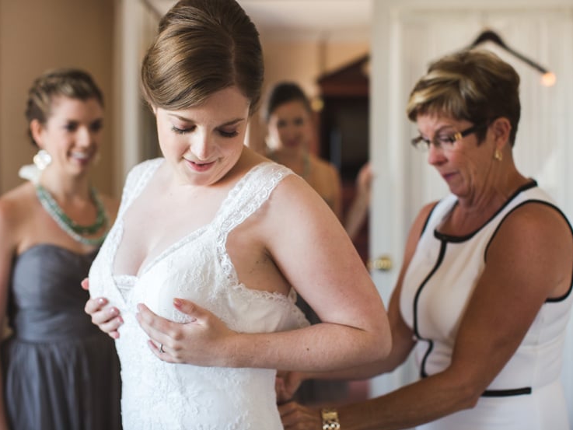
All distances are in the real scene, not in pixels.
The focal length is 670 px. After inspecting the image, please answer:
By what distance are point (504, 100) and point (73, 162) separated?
1.31 m

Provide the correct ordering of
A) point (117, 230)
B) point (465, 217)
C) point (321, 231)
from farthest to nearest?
point (465, 217)
point (117, 230)
point (321, 231)

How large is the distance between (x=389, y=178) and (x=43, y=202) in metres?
1.30

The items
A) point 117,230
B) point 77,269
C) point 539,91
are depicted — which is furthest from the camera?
point 539,91

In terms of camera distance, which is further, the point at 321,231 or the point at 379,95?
the point at 379,95

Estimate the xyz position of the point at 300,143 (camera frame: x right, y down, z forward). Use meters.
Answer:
(0.06, -0.33, 3.08)

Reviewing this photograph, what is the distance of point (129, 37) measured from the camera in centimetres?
280

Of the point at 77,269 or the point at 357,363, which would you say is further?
the point at 77,269

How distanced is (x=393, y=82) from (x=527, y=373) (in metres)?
1.51

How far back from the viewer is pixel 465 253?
1424mm

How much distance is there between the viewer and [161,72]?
1.02 m

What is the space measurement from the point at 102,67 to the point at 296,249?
2405mm

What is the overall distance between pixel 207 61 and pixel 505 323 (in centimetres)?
75

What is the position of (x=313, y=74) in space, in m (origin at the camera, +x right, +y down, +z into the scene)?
(0.25, -1.27, 6.08)

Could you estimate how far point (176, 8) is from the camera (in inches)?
41.9

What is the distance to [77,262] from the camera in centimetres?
201

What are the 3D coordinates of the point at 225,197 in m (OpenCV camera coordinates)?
(-0.10, -0.03, 1.11)

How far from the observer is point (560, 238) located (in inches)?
50.9

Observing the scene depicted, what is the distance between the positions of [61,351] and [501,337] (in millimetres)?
1310

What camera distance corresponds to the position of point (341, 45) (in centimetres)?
607

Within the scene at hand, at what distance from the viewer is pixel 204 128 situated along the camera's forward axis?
3.40ft

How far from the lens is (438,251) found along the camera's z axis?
1.51 m

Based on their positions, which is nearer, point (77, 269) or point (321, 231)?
point (321, 231)
